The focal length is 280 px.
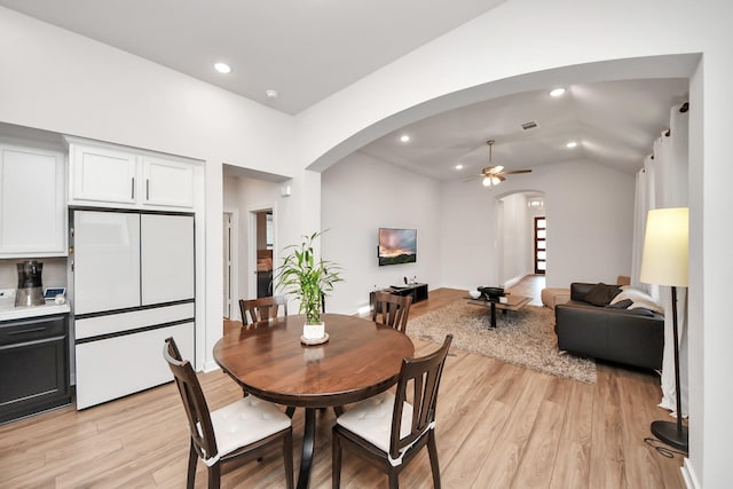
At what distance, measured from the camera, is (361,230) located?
559 cm

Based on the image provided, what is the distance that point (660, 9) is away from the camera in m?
1.58

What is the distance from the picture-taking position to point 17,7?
2.14 meters

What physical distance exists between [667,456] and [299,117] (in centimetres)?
471

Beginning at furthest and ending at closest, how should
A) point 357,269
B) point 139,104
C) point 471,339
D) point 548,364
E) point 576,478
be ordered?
point 357,269 > point 471,339 > point 548,364 > point 139,104 > point 576,478

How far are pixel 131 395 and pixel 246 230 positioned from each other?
2.90 meters

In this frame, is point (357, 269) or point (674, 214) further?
point (357, 269)

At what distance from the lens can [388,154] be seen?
5.71 meters

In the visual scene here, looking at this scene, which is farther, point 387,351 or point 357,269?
point 357,269

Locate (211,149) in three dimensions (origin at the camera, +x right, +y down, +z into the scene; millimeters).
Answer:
(-1744, -1068, 3172)

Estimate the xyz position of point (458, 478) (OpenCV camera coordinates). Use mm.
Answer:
(566, 1435, 1733)

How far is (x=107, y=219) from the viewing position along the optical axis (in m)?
2.56

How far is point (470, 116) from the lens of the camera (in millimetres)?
3941

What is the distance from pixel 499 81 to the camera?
7.04ft

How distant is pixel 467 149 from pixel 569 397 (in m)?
4.31

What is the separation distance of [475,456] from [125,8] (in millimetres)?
4155

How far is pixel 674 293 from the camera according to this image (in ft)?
7.02

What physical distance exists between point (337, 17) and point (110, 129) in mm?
2240

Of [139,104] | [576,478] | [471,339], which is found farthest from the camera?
[471,339]

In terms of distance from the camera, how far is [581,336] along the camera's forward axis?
3.26 m

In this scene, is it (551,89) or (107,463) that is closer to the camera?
(107,463)

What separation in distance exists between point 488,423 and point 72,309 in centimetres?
371

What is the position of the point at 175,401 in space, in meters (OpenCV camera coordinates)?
(-1.76, 1.45, 2.61)
